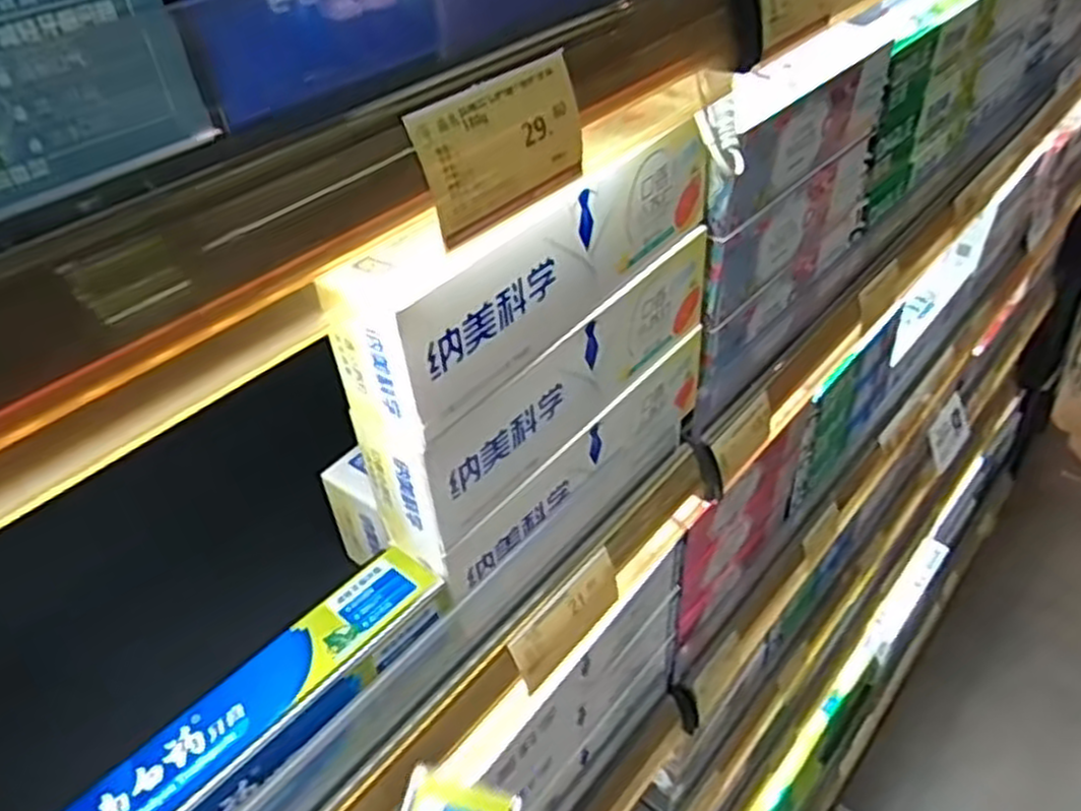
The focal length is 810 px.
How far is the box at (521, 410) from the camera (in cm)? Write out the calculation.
Endpoints: (381, 518), (700, 305)
Physical size: about 17.7 cm
Size in pixels = sqrt((700 - 381)^2 + (518 - 305)^2) = 384 px
Depth = focal length * physical size / size in pixels = 810 * 17.7 / 384 = 37.3 cm
